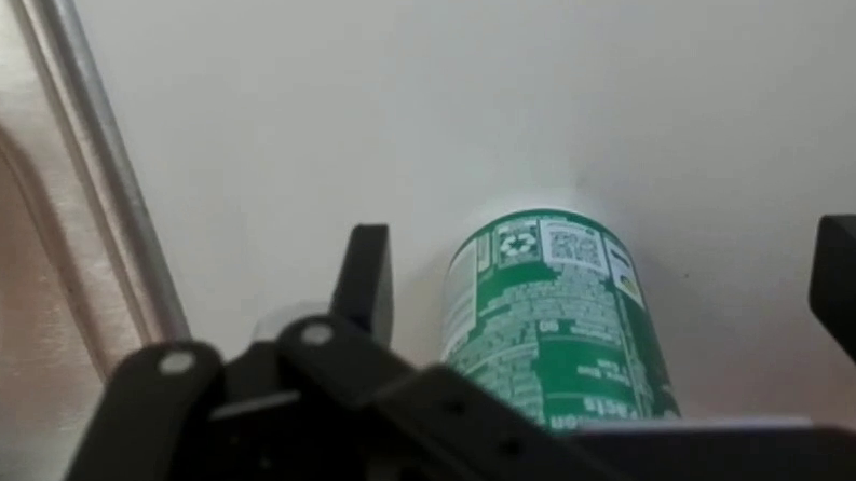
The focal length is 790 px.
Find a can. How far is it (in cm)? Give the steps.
Location: (556, 310)
Edge pixels: (442, 329), (647, 308)
Size in the image = sqrt((647 - 442)^2 + (329 - 308)^2) = 206 px
Real size ≈ 5.2 cm
Depth = focal length * real size / size in the image = 790 * 5.2 / 206 = 19.9 cm
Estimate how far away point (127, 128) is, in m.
0.22
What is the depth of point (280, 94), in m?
0.21
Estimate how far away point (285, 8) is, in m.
0.20
